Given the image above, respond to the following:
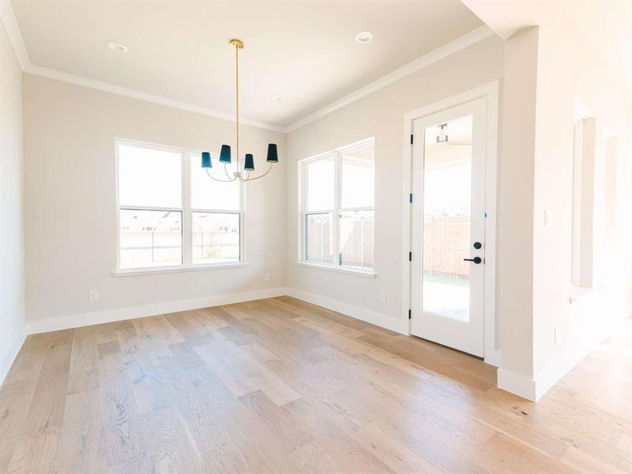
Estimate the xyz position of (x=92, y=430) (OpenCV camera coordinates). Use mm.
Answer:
(-1333, 1154, 1819)

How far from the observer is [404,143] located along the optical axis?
133 inches

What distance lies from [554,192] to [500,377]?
1.45 metres

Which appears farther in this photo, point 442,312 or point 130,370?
point 442,312

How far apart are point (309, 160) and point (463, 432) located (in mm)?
4158

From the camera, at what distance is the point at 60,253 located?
11.7 feet

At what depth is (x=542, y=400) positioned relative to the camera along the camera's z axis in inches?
83.7

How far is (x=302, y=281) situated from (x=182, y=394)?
3.04 metres

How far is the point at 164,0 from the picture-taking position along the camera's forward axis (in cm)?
238

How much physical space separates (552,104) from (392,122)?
161cm

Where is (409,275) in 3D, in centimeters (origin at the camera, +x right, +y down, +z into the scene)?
(104, 42, 338)

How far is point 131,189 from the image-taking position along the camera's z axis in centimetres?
409

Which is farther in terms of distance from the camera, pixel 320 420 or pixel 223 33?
pixel 223 33

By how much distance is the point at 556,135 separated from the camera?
2.27 m

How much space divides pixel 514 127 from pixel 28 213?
480 cm

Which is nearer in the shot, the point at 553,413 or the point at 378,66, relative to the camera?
the point at 553,413

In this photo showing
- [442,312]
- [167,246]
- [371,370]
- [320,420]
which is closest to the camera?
[320,420]

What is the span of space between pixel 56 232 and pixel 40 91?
161 cm

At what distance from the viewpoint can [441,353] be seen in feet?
9.60

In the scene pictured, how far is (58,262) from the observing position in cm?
357

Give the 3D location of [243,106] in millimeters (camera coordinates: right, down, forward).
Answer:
(-1047, -1893, 4410)

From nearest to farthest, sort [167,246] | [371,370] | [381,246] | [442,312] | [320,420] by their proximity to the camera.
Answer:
[320,420]
[371,370]
[442,312]
[381,246]
[167,246]

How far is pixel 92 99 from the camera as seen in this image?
375 centimetres
